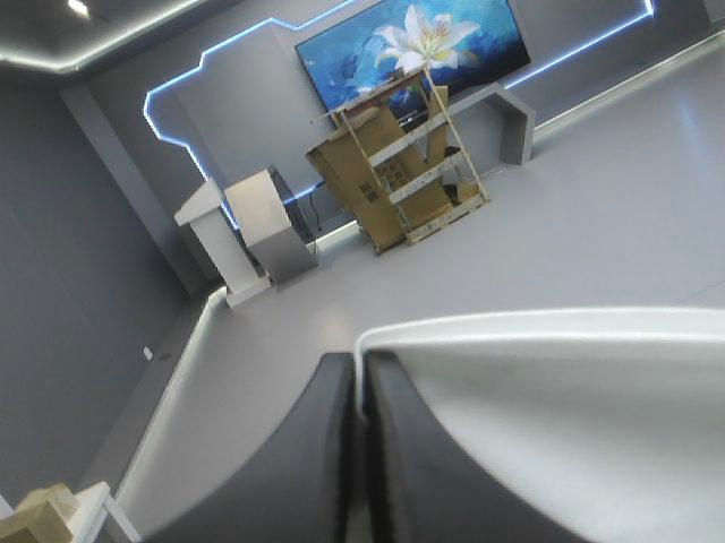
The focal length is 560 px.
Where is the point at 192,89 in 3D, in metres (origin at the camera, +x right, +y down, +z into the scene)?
(-1.533, -1.427, 5.208)

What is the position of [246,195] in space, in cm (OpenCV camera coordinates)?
(-98.6, -43.1, 495.4)

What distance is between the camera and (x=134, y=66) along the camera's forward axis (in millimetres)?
5193

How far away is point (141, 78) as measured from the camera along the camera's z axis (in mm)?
5232

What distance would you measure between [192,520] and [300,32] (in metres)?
5.333

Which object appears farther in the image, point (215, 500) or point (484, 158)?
point (484, 158)

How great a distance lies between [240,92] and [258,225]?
1.268 metres

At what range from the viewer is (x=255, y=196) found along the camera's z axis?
195.12 inches

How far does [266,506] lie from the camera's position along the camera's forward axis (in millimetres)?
65

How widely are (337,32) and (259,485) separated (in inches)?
206.67

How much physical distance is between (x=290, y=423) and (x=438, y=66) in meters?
5.237

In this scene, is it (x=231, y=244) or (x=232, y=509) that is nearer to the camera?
(x=232, y=509)

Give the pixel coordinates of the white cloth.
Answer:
(566, 408)

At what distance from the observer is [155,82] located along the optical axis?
5.229m

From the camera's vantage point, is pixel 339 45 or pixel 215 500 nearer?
pixel 215 500

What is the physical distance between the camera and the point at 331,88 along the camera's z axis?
5.090 metres

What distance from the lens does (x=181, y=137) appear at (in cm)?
537.4

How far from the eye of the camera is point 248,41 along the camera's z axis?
5042mm
